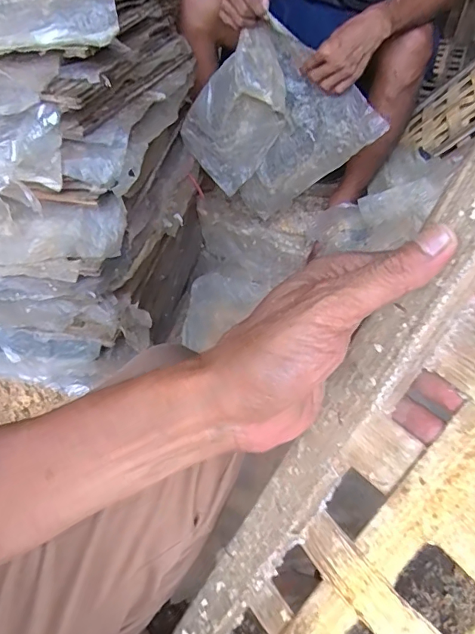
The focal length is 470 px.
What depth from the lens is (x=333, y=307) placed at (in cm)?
20.9

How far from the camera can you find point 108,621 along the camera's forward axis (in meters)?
0.32

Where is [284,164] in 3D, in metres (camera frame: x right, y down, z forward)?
(0.098, -0.314, 0.970)

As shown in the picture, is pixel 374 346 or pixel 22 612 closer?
pixel 374 346

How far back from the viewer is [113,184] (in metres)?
0.58

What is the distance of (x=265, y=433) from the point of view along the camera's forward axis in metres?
0.24

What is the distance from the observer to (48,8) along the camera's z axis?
0.46 metres

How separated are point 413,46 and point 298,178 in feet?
0.98

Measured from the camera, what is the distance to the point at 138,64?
67.0 cm

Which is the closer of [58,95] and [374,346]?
[374,346]

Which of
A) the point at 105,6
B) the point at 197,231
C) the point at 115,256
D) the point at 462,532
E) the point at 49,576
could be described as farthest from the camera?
the point at 197,231

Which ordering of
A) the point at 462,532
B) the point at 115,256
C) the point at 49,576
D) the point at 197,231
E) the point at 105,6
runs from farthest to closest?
the point at 197,231, the point at 115,256, the point at 105,6, the point at 49,576, the point at 462,532

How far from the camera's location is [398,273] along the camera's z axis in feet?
0.69

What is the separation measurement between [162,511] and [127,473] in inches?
2.65

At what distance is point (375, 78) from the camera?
883 mm

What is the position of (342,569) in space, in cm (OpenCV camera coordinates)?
(5.9, 14.2, 26.5)

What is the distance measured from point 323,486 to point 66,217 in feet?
1.67

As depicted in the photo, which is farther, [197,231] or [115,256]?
[197,231]

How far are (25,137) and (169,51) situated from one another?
420 millimetres

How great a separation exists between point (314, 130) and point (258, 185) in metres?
0.18

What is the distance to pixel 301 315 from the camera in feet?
0.69

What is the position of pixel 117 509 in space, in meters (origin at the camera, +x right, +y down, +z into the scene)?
(-0.076, 0.123, 0.300)

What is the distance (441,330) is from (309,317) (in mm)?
67
